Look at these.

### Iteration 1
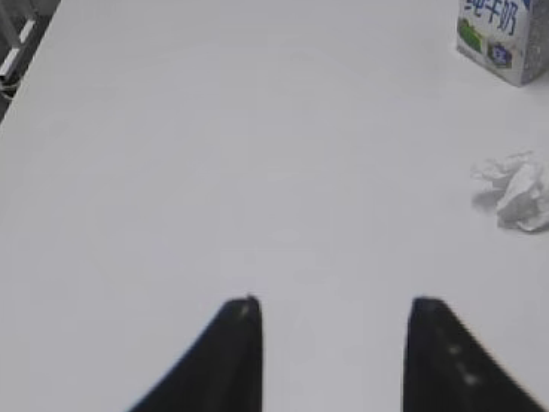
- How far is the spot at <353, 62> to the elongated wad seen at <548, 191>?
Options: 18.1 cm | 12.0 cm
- 18.1 cm
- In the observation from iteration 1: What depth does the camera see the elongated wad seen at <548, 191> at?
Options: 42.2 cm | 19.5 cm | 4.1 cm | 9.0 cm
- 42.2 cm
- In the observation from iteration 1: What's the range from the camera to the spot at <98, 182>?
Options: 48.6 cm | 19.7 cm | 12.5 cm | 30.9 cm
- 48.6 cm

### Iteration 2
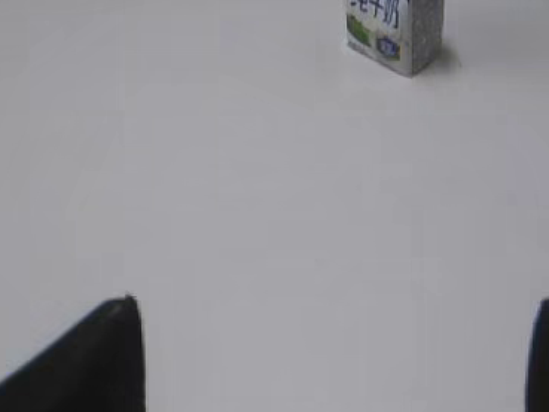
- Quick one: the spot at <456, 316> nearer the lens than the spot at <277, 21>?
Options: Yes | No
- Yes
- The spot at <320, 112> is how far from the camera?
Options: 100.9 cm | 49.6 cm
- 49.6 cm
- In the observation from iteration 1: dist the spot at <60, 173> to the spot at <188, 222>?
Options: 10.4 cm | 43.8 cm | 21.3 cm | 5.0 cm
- 10.4 cm
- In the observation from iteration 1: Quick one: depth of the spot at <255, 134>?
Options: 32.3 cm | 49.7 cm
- 49.7 cm
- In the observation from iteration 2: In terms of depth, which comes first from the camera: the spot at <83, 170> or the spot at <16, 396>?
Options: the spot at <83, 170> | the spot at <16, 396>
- the spot at <16, 396>
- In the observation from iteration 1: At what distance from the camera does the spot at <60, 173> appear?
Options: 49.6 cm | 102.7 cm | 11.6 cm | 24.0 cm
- 49.6 cm
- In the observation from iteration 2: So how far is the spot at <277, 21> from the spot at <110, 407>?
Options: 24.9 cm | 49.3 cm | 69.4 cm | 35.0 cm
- 49.3 cm
